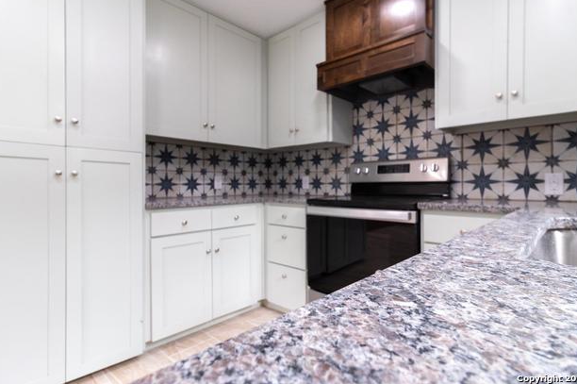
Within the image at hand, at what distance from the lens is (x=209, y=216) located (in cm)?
206

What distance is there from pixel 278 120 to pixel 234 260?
1189 mm

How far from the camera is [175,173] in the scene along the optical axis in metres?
2.41

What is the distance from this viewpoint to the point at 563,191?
1680 millimetres

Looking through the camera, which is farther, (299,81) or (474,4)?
(299,81)

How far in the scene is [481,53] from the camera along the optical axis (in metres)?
1.61

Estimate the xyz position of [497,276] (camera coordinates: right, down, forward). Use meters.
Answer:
(0.30, 0.12, 0.44)

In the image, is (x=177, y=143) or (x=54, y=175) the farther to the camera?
(x=177, y=143)

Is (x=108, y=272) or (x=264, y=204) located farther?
(x=264, y=204)

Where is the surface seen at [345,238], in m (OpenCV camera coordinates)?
(0.35, 0.28, 1.89)

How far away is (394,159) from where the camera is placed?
2243 mm

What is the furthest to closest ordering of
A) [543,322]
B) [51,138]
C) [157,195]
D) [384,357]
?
[157,195] > [51,138] > [543,322] > [384,357]

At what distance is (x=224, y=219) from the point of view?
2146 millimetres

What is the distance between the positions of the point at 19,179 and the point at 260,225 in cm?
147

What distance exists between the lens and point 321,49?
2263 millimetres

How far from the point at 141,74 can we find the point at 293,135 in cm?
117

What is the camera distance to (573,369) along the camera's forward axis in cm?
23

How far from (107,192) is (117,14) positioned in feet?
3.03

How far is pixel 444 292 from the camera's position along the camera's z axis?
0.38 metres

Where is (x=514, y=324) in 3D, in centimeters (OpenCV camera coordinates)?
(22, 13, 30)

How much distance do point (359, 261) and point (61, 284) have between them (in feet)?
5.02

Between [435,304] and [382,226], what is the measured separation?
1.41 m

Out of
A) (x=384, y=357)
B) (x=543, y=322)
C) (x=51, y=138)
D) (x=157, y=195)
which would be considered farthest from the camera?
(x=157, y=195)
